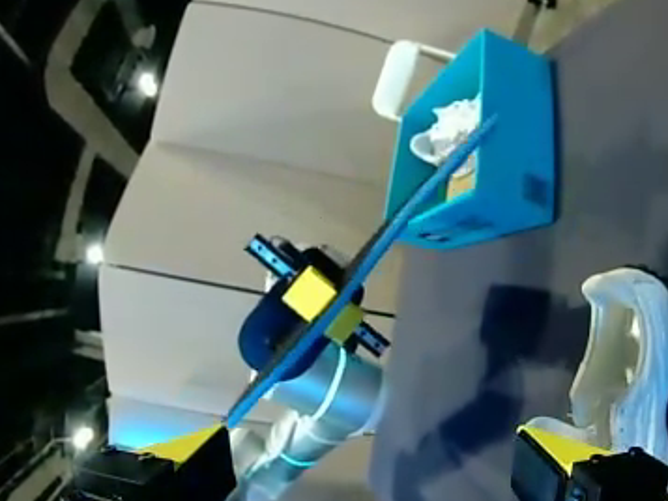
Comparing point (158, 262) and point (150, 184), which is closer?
point (158, 262)

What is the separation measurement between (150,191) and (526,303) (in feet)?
5.829

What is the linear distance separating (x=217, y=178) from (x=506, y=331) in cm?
168.0

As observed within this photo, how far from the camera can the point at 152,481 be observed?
0.067 m

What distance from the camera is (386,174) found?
2.141 metres

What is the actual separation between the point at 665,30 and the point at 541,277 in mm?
403

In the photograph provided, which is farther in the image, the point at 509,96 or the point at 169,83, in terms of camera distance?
the point at 169,83

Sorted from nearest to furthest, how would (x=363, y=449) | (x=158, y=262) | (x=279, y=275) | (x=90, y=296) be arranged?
(x=279, y=275), (x=158, y=262), (x=363, y=449), (x=90, y=296)

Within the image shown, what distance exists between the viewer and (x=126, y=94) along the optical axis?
4.810 m

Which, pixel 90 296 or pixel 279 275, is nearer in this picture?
pixel 279 275

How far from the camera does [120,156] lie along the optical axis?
5190 millimetres

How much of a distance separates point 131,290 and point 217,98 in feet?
3.474

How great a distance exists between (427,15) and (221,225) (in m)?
1.559

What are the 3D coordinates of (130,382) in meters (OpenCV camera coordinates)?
(-1.108, 0.668, 1.822)

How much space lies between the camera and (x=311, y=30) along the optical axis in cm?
188.4

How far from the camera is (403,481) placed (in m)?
0.774

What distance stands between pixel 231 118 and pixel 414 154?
4.571 ft

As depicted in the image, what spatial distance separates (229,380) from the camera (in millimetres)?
1872

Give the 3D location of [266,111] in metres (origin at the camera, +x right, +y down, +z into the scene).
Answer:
(-0.362, -0.735, 1.969)

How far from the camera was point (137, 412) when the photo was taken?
1.854m

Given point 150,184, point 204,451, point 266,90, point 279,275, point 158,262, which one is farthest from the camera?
point 266,90

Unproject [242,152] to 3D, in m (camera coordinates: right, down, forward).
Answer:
(-0.489, -0.523, 2.011)

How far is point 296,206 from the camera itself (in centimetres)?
196.5
